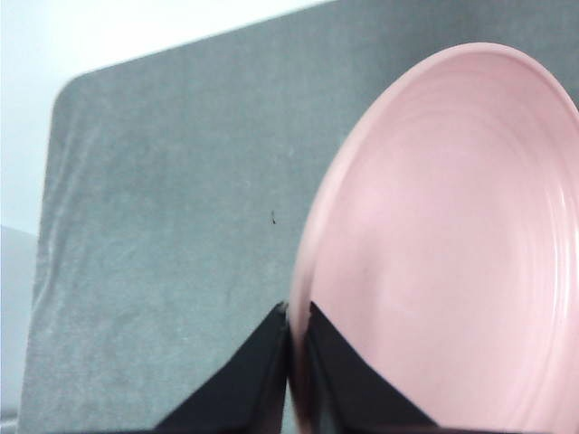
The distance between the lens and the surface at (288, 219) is 474 mm.
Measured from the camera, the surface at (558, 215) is 211 mm away.
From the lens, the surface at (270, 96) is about 526 mm away.
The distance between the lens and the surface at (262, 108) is 524 mm.
